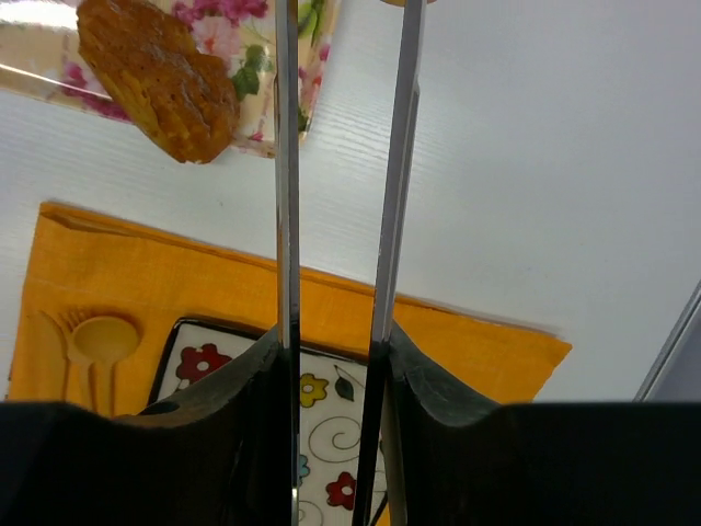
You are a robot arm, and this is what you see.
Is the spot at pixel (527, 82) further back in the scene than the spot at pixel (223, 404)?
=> yes
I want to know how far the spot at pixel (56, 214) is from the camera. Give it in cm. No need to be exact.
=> 28
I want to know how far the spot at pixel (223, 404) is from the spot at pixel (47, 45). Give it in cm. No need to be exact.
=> 28
